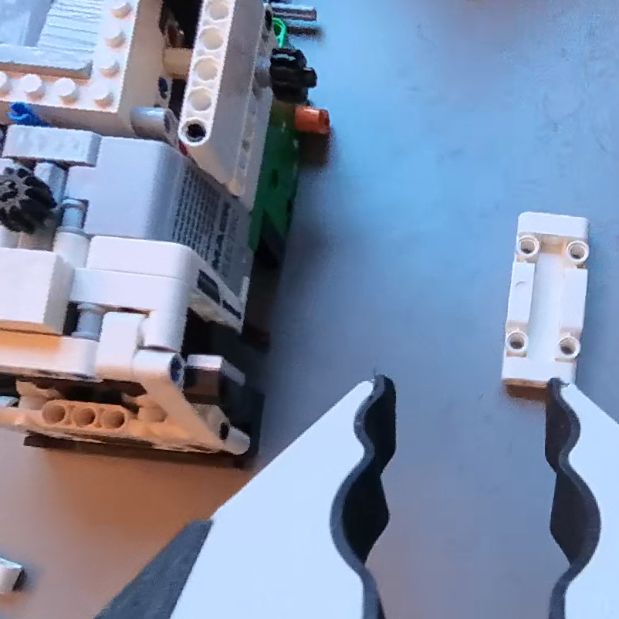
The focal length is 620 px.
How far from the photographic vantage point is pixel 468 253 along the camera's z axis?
210mm

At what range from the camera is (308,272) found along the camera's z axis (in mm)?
221

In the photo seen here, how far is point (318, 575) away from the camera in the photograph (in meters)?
0.081

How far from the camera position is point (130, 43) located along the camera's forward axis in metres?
0.185

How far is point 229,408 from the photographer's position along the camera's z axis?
0.185 meters

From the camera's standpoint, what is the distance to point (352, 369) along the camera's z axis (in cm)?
20.5

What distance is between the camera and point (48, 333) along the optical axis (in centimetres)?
15.7

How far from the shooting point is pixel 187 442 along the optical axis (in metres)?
0.179

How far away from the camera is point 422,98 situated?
0.236 metres
